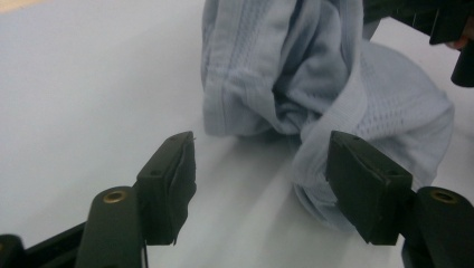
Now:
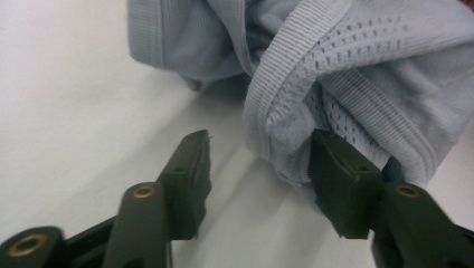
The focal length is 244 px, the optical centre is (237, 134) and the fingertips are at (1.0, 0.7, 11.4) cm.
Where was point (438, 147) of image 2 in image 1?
[424, 180]
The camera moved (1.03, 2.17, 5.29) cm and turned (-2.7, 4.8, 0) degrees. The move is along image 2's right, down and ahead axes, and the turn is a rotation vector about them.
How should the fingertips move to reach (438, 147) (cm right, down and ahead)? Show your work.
Same point in image 1: (424, 180)
Lens distortion: small
With the camera's turn undone = (424, 180) rotated by (2.7, -4.8, 0) degrees = (392, 166)
Shift in x = 392 - 438 = -46 px
Pixels from centre = 392 - 237 = 155 px
Depth = (focal length * move right - pixels from centre * move ahead) / shift = (244 * 1.03 - 155 * 5.29) / (-46) = (251.32 - 819.95) / (-46) = -568.63 / (-46) = 12.4 cm
Right of the camera ≈ 10.4 cm
Down from the camera ≈ 0.7 cm
Offset = (right, down, depth) - fingertips = (10.4, 0.7, 12.4) - (1.0, 0.7, 11.4) = (9.4, 0.0, 1.0) cm
Between the fingers? no
